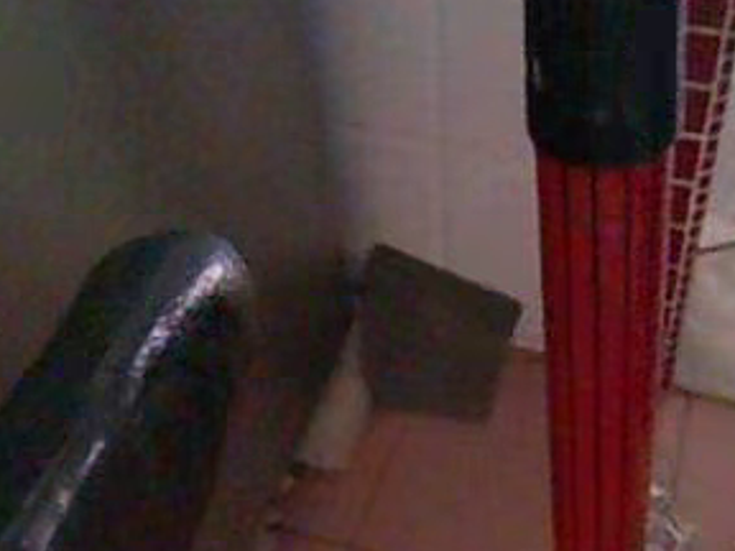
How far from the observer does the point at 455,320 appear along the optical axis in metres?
1.080

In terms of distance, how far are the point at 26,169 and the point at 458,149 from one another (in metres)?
0.510

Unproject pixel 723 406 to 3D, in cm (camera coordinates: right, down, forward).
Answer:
(37.3, 13.7, 105.6)

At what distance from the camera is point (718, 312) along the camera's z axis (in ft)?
3.785

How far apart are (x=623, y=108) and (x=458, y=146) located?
2.877 feet

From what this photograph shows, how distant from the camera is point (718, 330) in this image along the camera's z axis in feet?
3.719

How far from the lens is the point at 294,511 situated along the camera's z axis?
1002mm

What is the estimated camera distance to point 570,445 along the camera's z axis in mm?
172

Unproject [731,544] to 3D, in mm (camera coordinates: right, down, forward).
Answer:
(341, 252, 939)

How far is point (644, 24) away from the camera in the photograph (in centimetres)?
11.6

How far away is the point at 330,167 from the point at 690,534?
466mm

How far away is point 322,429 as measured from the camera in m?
1.012

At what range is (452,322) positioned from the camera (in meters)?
1.079

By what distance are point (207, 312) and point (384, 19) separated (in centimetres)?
86.6

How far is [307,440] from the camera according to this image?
101.1cm

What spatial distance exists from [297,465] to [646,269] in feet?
3.025

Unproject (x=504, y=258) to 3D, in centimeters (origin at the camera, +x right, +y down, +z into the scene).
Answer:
(14.1, -1.7, 106.3)
